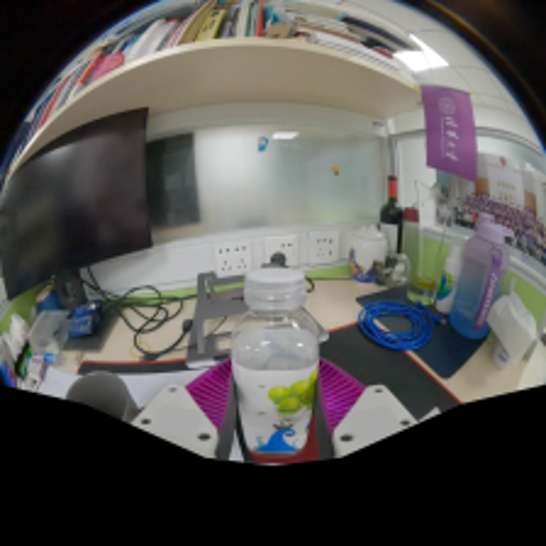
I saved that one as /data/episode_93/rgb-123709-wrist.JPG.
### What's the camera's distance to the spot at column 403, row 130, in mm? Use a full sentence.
The image puts the spot at column 403, row 130 at a depth of 409 millimetres.

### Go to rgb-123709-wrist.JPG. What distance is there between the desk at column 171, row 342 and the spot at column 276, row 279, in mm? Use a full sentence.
The direct distance between the desk at column 171, row 342 and the spot at column 276, row 279 works out to 330 millimetres.

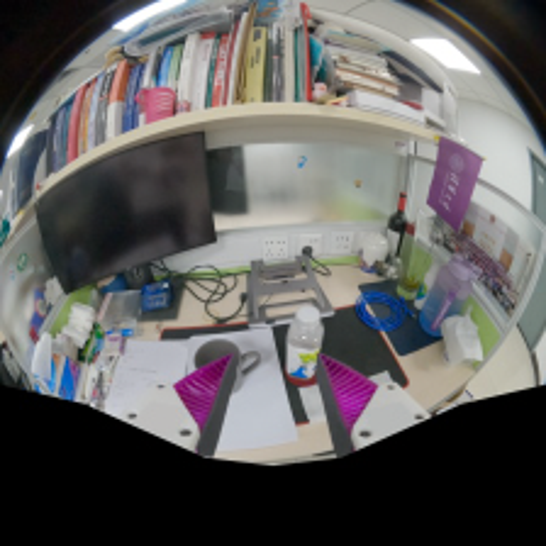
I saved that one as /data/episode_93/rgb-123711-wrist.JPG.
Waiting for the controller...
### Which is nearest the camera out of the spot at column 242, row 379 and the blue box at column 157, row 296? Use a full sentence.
When the spot at column 242, row 379 and the blue box at column 157, row 296 are compared by distance to the camera, the closer is the spot at column 242, row 379.

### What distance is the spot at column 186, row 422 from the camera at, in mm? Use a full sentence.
Measured from the camera, the spot at column 186, row 422 is 63 millimetres away.

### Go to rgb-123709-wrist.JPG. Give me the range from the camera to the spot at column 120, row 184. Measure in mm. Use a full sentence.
The spot at column 120, row 184 sits 314 millimetres from the camera.

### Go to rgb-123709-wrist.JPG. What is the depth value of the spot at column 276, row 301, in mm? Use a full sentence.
The spot at column 276, row 301 sits 104 millimetres from the camera.

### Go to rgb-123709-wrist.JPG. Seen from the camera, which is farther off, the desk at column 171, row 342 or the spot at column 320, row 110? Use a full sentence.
Between the desk at column 171, row 342 and the spot at column 320, row 110, the object deeper in the scene is the spot at column 320, row 110.

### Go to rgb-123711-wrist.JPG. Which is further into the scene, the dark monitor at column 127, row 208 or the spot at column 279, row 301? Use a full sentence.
From the camera's viewpoint, the farther of the dark monitor at column 127, row 208 and the spot at column 279, row 301 is the spot at column 279, row 301.

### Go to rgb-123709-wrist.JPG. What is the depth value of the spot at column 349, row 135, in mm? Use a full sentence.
From where the picture was taken, the spot at column 349, row 135 is about 477 millimetres away.

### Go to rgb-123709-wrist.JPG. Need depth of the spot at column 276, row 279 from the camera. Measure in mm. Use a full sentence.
Looking through the camera, the spot at column 276, row 279 is about 104 millimetres away.

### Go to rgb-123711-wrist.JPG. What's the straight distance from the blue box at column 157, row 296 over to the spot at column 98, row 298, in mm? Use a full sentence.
The segment joining the blue box at column 157, row 296 and the spot at column 98, row 298 has a length of 273 millimetres.

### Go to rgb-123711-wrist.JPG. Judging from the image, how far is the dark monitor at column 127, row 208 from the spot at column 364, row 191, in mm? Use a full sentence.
The distance of the dark monitor at column 127, row 208 from the spot at column 364, row 191 is about 713 millimetres.

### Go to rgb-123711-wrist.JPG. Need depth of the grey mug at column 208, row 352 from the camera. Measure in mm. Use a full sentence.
By my estimate, the grey mug at column 208, row 352 is 365 millimetres from the camera.

